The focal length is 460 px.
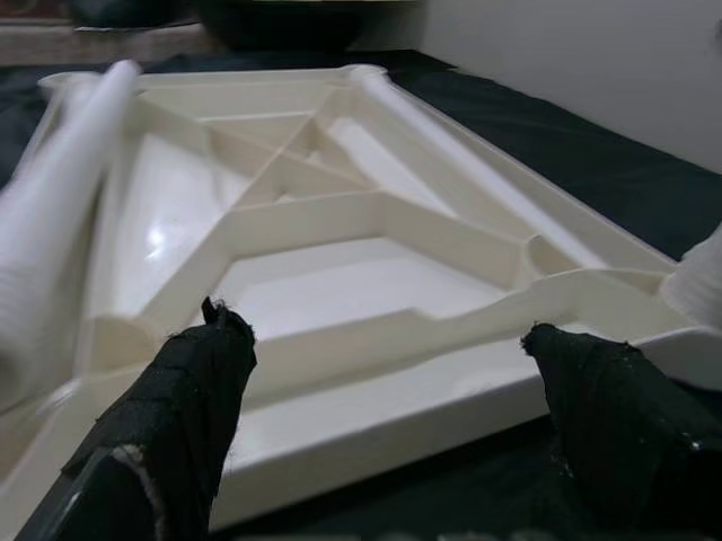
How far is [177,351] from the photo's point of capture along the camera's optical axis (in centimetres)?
7.8

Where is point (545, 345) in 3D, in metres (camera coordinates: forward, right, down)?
(0.098, 0.039, 0.016)

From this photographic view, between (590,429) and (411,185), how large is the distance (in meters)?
0.295

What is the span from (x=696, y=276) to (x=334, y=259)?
18.2cm

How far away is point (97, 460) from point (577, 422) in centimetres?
7.7

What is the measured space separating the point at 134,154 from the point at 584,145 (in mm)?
424

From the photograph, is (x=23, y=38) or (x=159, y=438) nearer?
(x=159, y=438)

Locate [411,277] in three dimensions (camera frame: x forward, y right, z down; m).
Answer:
(0.264, 0.026, 0.005)

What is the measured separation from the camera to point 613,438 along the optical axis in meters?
0.073

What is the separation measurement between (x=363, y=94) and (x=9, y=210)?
340 millimetres

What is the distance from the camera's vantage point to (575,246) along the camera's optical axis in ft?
0.863

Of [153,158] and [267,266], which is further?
[153,158]

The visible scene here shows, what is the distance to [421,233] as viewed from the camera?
280mm

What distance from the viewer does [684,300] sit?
0.703 ft

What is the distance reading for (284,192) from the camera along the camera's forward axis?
0.330 meters

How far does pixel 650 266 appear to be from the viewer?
247mm

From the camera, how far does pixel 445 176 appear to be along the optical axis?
346mm

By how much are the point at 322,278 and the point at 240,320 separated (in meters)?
0.155

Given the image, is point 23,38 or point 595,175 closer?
point 595,175

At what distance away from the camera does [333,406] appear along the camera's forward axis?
0.607 feet

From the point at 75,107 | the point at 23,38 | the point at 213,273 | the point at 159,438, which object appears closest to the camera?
the point at 159,438

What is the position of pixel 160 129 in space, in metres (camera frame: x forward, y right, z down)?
(0.380, -0.170, -0.117)

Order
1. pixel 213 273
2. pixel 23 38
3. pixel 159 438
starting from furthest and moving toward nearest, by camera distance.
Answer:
pixel 23 38, pixel 213 273, pixel 159 438
